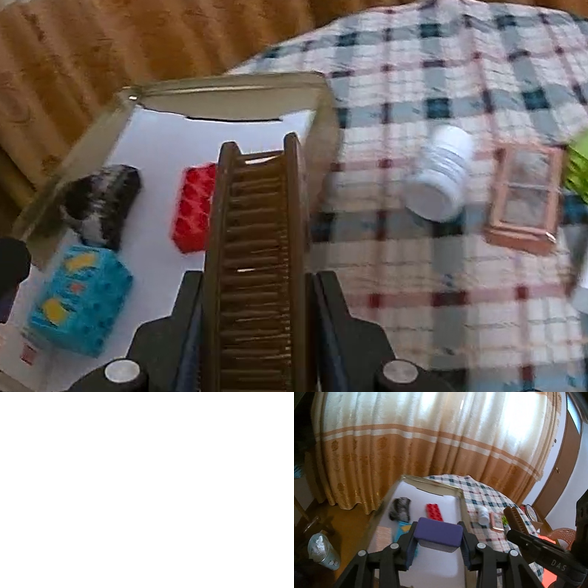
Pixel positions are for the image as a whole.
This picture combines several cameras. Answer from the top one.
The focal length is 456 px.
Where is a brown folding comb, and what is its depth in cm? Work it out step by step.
Position in the image: (257, 302)
Edges: (203, 328), (311, 323)
Apparent size = sqrt((311 - 203)**2 + (328 - 323)**2) = 108 px
Real size ~ 2.4 cm
Depth = focal length * real size / apparent size = 456 * 2.4 / 108 = 10.1 cm
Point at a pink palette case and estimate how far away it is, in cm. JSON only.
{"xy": [525, 206], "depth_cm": 22.6}
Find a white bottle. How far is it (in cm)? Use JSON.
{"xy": [441, 172], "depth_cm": 24.5}
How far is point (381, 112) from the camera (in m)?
0.348
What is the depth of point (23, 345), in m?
0.239
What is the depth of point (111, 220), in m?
0.308
